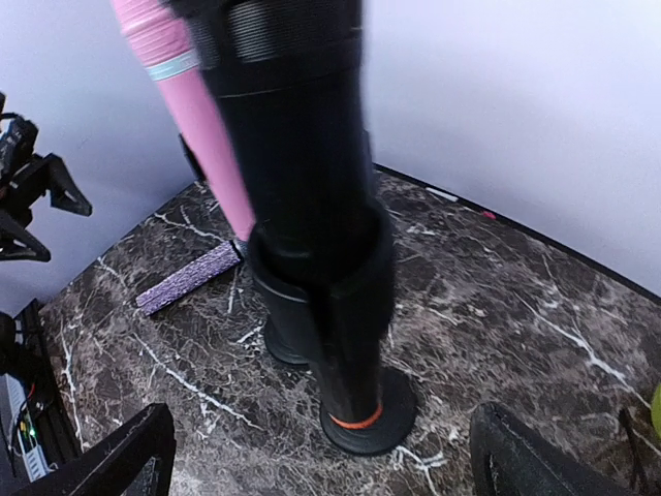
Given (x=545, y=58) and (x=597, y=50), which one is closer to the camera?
(x=597, y=50)

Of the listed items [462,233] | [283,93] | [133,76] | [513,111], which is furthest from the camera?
[133,76]

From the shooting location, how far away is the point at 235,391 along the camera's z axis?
1.376 feet

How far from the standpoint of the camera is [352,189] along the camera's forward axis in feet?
0.29

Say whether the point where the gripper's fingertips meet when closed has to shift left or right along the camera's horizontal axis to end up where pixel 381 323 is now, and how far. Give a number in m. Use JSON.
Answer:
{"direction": "right", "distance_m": 0.020}

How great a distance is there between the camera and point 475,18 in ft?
1.20

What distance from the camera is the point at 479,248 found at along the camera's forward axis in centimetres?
49.5

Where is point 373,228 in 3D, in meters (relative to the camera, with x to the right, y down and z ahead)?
(0.015, -0.006, 0.102)

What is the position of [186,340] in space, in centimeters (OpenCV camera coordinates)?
(-19.8, 13.5, 48.4)

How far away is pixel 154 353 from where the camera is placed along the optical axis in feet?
1.57

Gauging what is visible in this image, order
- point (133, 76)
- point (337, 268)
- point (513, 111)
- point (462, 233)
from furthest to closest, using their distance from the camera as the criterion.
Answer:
1. point (133, 76)
2. point (462, 233)
3. point (513, 111)
4. point (337, 268)

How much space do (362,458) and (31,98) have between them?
2.587 ft

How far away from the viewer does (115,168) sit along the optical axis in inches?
26.15

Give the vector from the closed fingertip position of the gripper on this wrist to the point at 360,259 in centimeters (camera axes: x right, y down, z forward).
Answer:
(1.1, -4.9, 0.8)

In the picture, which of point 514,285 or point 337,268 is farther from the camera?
point 514,285

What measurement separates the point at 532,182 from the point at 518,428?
502mm

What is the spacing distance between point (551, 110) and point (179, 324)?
616 mm

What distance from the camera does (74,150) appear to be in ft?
1.90

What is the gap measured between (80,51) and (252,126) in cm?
71.0

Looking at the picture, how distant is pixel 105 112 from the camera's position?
59.5 centimetres

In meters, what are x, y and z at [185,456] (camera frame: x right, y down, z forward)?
(-0.168, 0.257, 0.366)

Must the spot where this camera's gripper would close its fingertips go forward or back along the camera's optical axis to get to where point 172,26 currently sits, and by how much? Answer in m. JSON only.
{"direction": "forward", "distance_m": 0.044}

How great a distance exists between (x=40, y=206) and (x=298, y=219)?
2.452 feet

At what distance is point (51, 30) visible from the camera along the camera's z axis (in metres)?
0.43

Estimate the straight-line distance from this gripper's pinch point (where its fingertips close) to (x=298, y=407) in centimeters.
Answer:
32.9

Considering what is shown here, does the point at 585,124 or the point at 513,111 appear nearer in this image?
the point at 585,124
